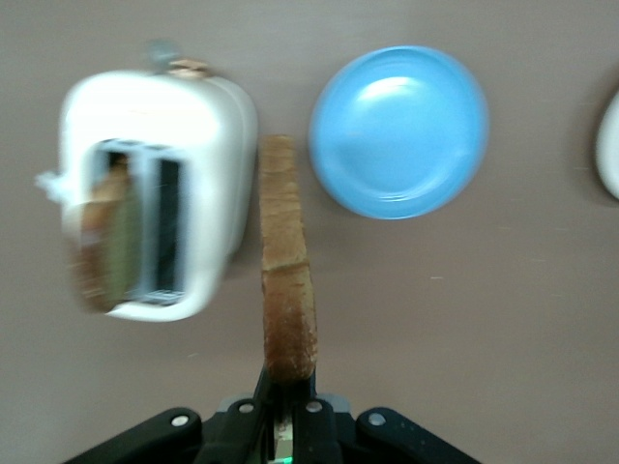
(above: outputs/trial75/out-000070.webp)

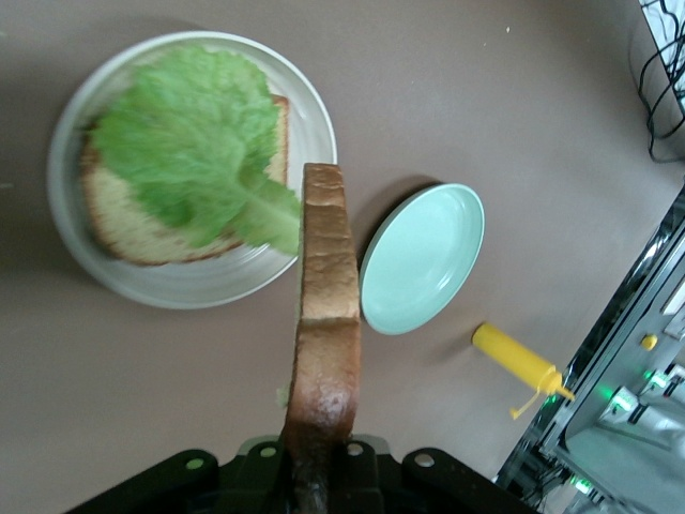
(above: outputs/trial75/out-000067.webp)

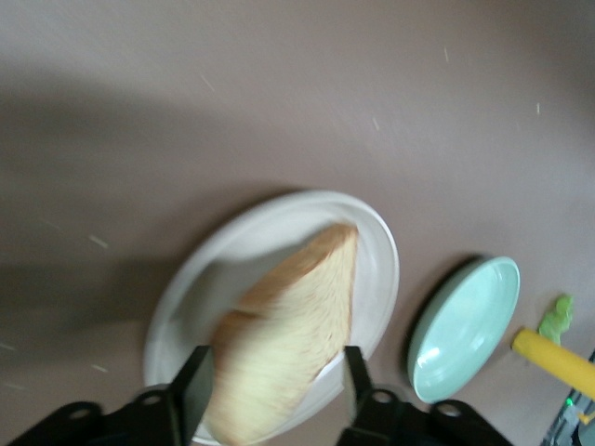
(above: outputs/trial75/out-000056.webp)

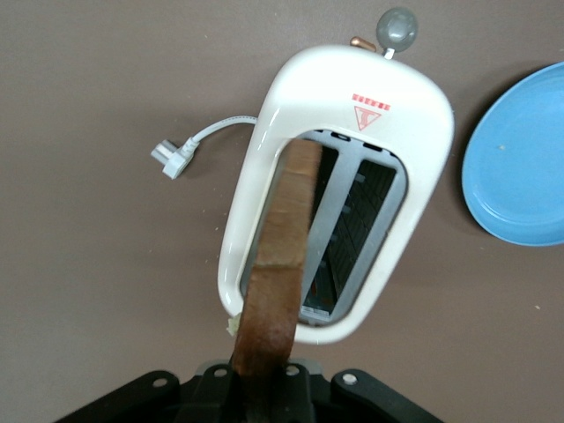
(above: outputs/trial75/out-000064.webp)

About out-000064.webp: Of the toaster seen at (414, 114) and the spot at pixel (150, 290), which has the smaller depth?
the toaster seen at (414, 114)

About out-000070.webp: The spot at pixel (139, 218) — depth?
32.1 centimeters

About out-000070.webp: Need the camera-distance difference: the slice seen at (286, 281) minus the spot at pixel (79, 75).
-29.7 centimeters

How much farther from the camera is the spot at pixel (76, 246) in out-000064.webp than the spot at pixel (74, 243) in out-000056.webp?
25.4 centimeters

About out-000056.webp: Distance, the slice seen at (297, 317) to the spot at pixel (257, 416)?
6.1 centimeters

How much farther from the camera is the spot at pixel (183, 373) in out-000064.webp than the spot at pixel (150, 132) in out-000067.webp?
26.3 centimeters

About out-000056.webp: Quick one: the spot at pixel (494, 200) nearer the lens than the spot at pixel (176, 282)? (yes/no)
no

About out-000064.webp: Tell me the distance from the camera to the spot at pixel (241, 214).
24.0 centimeters

